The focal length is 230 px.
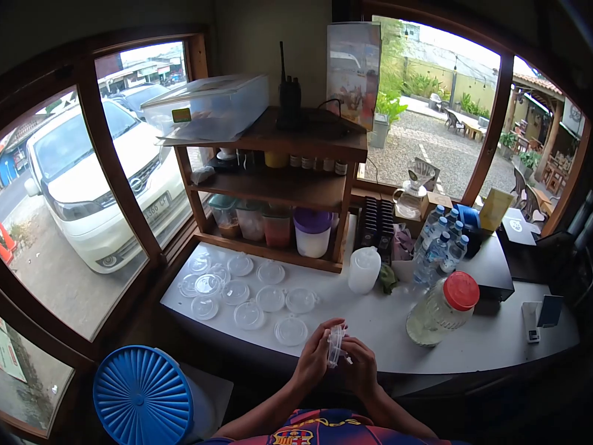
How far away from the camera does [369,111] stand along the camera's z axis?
1.741ft

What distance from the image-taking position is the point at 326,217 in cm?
70.3

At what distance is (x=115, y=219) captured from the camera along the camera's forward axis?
1.603 metres

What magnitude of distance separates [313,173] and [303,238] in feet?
0.737

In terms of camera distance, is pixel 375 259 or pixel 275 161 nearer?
pixel 375 259

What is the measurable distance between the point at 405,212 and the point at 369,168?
3044mm

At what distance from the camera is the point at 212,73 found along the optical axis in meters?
0.739

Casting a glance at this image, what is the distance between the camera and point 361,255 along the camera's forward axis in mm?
663

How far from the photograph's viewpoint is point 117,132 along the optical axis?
75.07 inches

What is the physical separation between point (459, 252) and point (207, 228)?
3.189ft

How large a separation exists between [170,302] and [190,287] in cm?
9.5

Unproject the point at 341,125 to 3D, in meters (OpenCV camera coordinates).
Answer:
(0.123, -0.257, 0.564)

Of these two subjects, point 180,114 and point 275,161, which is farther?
point 275,161

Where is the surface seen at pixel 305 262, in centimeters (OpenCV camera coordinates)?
(3.3, 14.2, 79.9)

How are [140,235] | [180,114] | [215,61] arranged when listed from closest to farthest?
[180,114], [140,235], [215,61]

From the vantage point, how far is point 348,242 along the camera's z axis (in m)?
0.892

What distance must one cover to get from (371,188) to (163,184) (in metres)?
2.083

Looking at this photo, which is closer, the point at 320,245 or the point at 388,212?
the point at 320,245

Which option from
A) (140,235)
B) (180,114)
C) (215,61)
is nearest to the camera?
(180,114)

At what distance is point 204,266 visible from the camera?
78.5 centimetres

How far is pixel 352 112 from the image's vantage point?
1.956ft

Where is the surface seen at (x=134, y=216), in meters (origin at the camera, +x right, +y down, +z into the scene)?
(-0.509, -0.015, 0.585)

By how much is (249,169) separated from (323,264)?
1.372 ft
